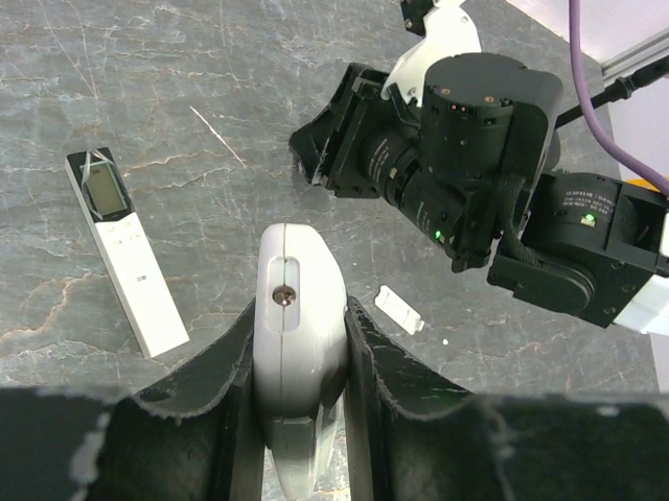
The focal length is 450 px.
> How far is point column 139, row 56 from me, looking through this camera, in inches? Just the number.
14.4
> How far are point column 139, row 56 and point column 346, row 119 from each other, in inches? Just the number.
7.4
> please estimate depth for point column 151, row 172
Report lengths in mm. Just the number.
350
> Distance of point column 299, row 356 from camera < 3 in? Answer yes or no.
No.
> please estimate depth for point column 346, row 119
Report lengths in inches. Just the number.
13.1
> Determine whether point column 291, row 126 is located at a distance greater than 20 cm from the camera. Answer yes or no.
Yes.
